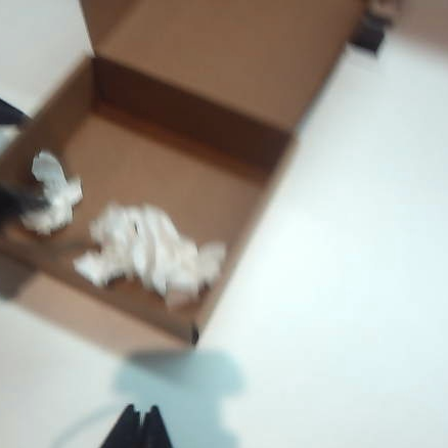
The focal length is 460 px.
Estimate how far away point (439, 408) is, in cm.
33.9
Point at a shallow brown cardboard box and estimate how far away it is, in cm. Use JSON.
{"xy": [191, 97], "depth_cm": 39.9}
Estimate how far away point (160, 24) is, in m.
0.429
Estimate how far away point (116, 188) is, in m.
0.420
